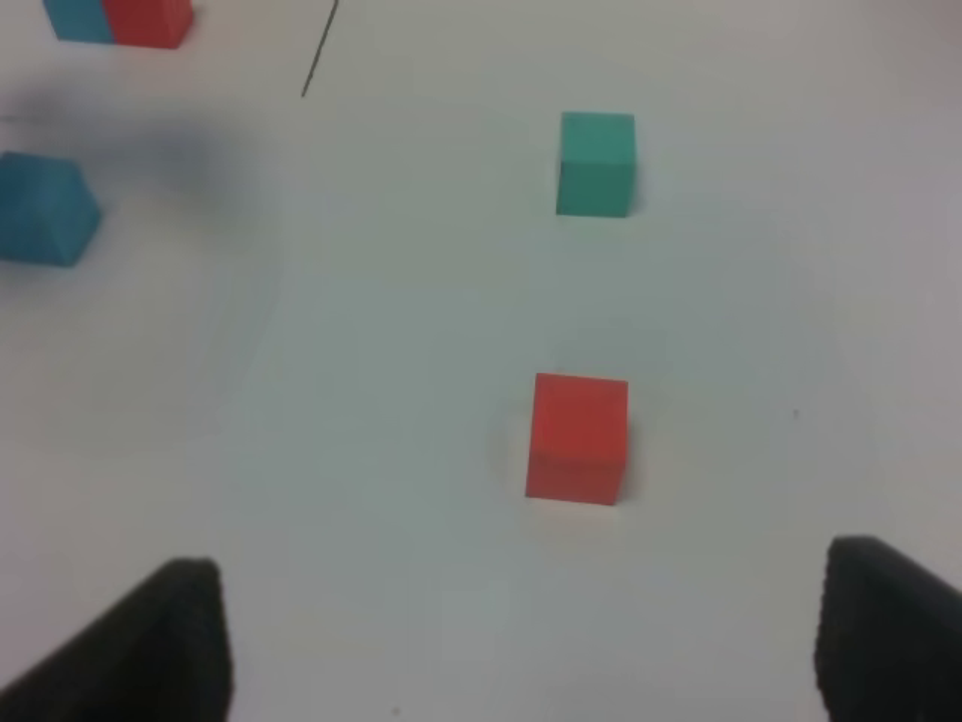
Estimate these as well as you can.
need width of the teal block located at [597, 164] about 40 mm
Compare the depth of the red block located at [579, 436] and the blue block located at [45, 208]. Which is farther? the blue block
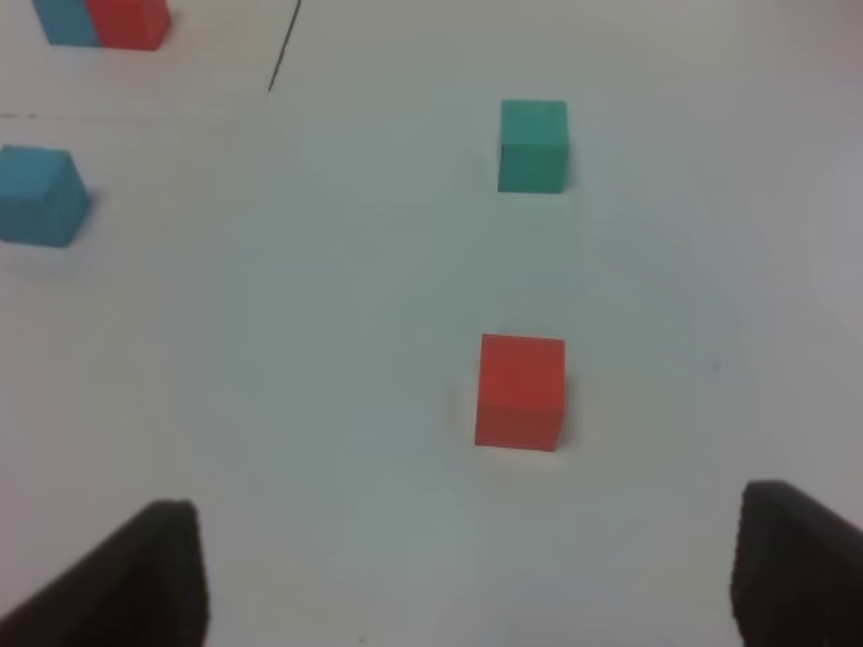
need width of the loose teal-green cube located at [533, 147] about 40 mm
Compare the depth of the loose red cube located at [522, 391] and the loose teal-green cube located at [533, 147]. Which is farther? the loose teal-green cube
